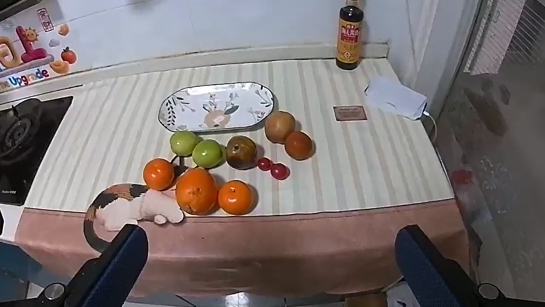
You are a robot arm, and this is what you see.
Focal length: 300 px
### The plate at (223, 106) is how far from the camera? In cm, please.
71.6 cm

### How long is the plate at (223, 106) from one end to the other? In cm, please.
28.0 cm

